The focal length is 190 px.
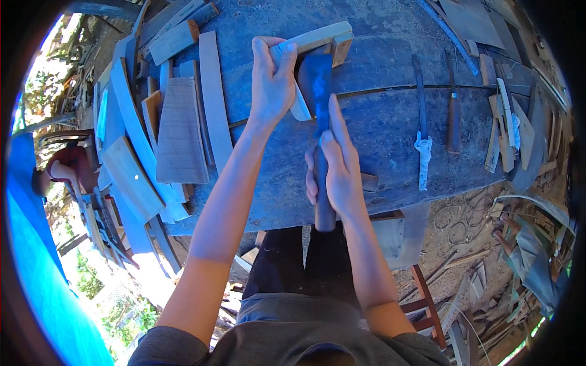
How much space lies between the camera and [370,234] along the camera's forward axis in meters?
0.24

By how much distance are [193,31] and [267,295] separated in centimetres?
68.5

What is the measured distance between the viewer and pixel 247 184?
0.793ft

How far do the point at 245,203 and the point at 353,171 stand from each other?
0.15m

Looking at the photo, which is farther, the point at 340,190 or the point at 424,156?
the point at 424,156

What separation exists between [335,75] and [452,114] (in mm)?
279

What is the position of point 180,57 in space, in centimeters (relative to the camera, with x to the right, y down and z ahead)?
(-30.6, -34.0, 34.8)

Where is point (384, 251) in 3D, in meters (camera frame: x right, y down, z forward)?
(0.349, 0.264, 0.635)

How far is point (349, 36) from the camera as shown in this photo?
19.2 cm

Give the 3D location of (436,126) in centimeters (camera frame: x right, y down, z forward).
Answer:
(32.0, -12.9, 31.8)

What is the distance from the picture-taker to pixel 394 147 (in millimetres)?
355

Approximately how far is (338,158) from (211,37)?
16.54 inches

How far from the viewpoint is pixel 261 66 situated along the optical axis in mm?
196

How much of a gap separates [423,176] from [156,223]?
802 millimetres

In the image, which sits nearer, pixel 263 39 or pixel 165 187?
pixel 263 39

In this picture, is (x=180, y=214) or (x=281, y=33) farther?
(x=180, y=214)

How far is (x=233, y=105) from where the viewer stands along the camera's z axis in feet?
1.25

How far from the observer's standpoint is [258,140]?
228 mm

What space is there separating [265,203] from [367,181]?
238 mm

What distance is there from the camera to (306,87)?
23.8 cm

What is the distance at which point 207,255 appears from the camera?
0.22 meters
